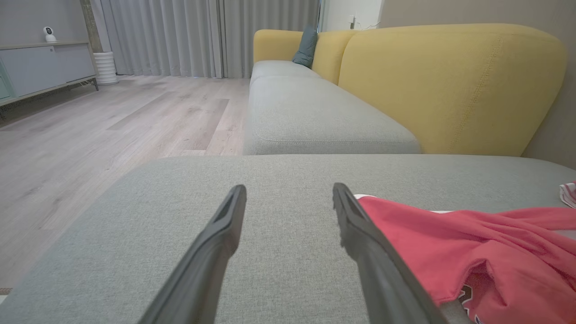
[request] Estimate, in the real 3D scene, the distance from point (375,237) to point (218,129). (in feet)
[reply] Roughly 5.3 ft in a straight line.
[request] From this vantage point, how far off is point (86,114)? (in feet)
[reply] 5.6 ft or so.
[request] Out of point (344,34) and point (203,45), which is closer in?
[reply] Point (344,34) sits closer.
[request] Find the distance between point (344,34) and point (507,196). (in feet)
[reply] They're about 5.4 ft apart.
[request] how far away is point (86,114) from point (98,132)
(in feet)
[reply] Somewhere around 1.6 ft.
[request] Which one is farther, camera-wise: point (218,129) or point (507,196)?
[reply] The farther one is point (218,129).
[request] camera to point (98,132) distance pls
(in feet)
[reply] I'd say 4.6 ft.
[request] Is point (375,237) nearer than 0.4 ft to the camera or not?
[reply] Yes
